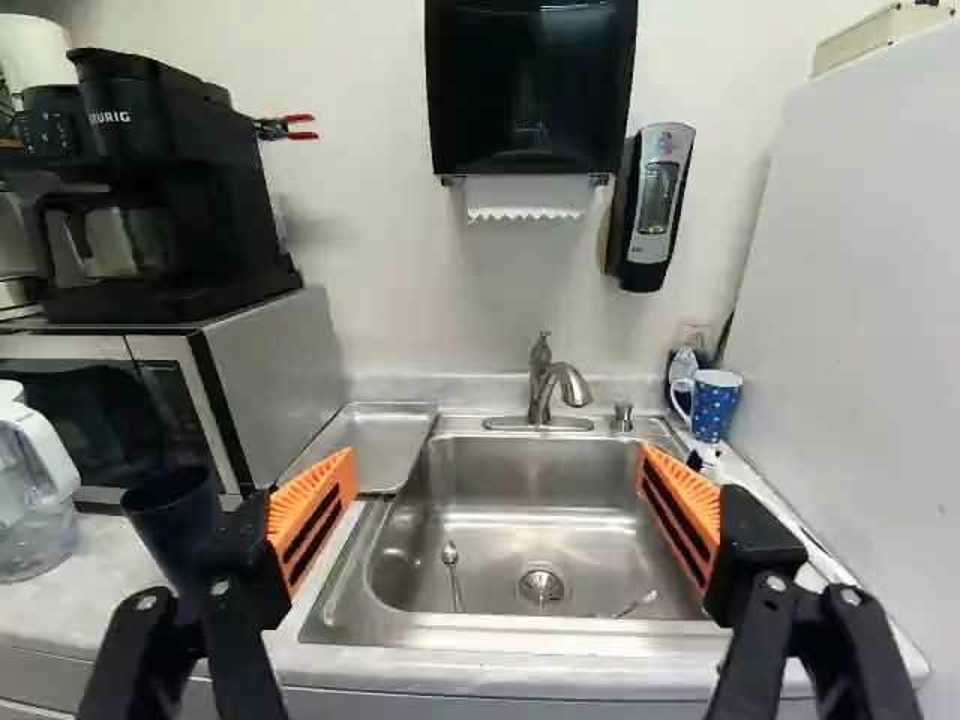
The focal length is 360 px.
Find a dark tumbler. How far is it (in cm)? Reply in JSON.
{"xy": [174, 510], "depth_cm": 39.4}
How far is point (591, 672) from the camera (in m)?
0.391
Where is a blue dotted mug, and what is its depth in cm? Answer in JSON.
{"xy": [714, 389], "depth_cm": 72.1}
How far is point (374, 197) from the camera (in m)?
0.762
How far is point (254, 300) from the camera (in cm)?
60.7
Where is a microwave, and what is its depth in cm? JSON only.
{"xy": [228, 393], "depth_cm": 51.8}
